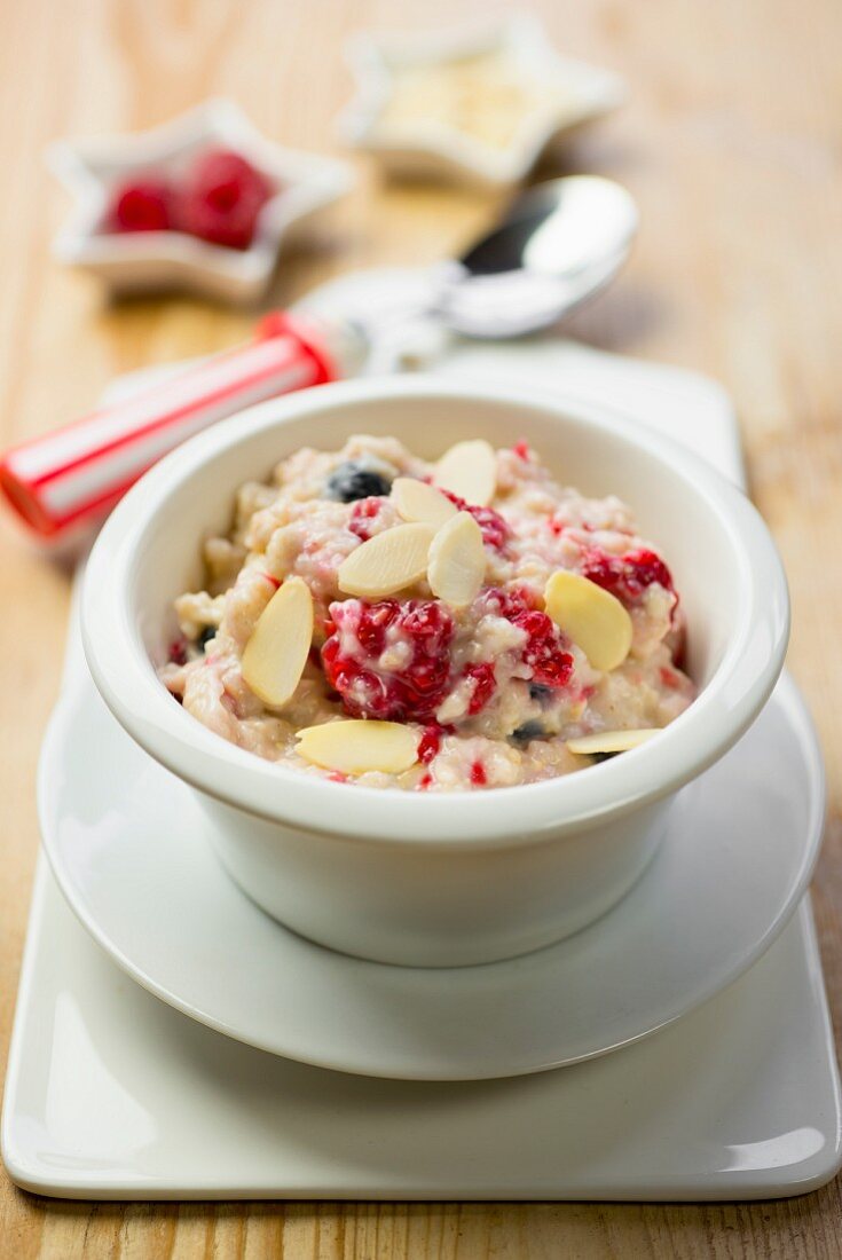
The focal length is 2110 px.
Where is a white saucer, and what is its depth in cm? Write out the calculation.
Pixel: (437, 1007)
Endpoints: (64, 894), (783, 924)
Apparent size = √((783 − 64)² + (924 − 894)²) = 720 px
Real size ≈ 12.0 cm
Depth = focal length × real size / apparent size = 2110 × 12.0 / 720 = 35.2 cm
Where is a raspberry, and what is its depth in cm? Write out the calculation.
Pixel: (369, 646)
Endpoints: (327, 640), (449, 672)
Apparent size = √((449 − 327)² + (672 − 640)²) = 126 px
Real size ≈ 2.1 cm
Depth = focal length × real size / apparent size = 2110 × 2.1 / 126 = 35.2 cm
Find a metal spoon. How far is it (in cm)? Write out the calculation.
Pixel: (512, 266)
Endpoints: (305, 306), (636, 215)
Apparent size = √((636 − 305)² + (306 − 215)²) = 343 px
Real size ≈ 8.6 cm
Depth = focal length × real size / apparent size = 2110 × 8.6 / 343 = 52.9 cm
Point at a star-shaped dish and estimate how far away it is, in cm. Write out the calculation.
Pixel: (172, 246)
Endpoints: (71, 215), (348, 188)
Apparent size = √((348 − 71)² + (215 − 188)²) = 278 px
Real size ≈ 7.4 cm
Depth = focal length × real size / apparent size = 2110 × 7.4 / 278 = 56.2 cm
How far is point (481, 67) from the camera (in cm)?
61.3
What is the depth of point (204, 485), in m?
0.38
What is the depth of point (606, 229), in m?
0.54
